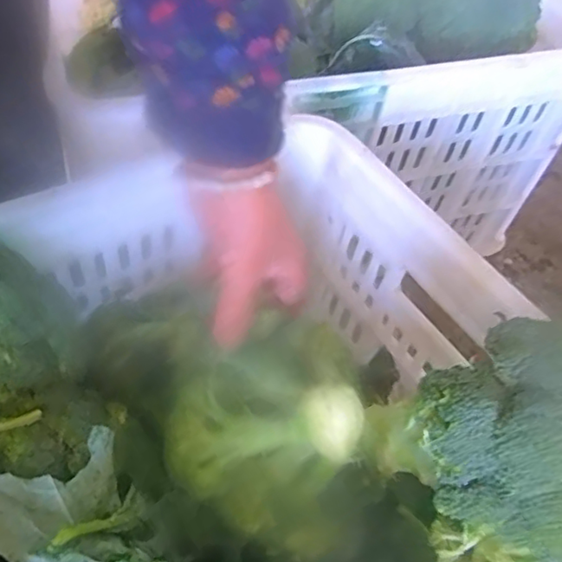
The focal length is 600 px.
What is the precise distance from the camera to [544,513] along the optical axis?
0.809ft

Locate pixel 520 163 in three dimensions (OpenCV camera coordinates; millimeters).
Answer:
(261, -128, 684)

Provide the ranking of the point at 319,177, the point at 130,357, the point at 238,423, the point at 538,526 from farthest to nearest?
the point at 319,177, the point at 130,357, the point at 238,423, the point at 538,526

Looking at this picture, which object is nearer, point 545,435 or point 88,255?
point 545,435

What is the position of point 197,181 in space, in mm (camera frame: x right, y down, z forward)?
(-46, -54, 331)

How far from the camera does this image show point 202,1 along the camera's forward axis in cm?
27.5

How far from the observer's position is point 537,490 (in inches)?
9.71

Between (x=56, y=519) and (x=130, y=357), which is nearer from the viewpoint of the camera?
(x=56, y=519)

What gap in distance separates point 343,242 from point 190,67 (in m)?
0.218

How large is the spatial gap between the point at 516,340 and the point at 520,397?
0.102ft

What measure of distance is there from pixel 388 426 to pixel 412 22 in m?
0.446

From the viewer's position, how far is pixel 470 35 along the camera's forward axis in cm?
61.2

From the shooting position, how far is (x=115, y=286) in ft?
1.461

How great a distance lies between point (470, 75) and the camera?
20.96 inches

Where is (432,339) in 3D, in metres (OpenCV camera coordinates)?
(0.106, 0.042, 0.425)

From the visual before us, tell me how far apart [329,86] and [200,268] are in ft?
0.593

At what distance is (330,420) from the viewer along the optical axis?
0.314 m

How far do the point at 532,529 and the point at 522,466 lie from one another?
0.027 metres

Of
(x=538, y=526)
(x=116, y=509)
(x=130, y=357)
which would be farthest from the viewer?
(x=130, y=357)

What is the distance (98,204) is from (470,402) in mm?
251

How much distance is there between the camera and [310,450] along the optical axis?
346 mm

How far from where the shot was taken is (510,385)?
0.271 m

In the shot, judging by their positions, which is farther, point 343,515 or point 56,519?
point 343,515
